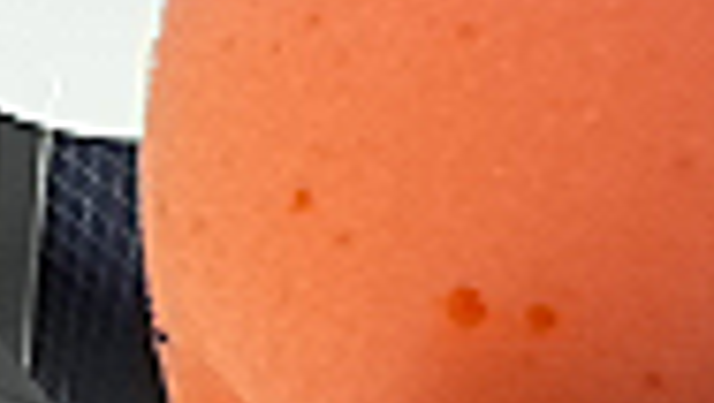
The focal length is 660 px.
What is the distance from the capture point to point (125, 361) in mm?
1090

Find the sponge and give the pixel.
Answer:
(527, 201)

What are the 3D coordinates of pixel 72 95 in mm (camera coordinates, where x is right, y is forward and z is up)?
(-118, 268, 44)

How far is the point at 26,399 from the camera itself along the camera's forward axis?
91.6cm

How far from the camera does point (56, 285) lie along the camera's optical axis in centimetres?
113.7

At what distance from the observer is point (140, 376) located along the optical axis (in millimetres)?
1078

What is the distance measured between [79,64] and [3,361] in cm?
87.6

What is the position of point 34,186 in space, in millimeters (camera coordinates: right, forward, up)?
(-537, 1060, 26)

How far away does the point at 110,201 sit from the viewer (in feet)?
3.221

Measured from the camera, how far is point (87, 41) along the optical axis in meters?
0.259

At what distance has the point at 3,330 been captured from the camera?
116.4 centimetres

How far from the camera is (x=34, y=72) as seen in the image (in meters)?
0.278
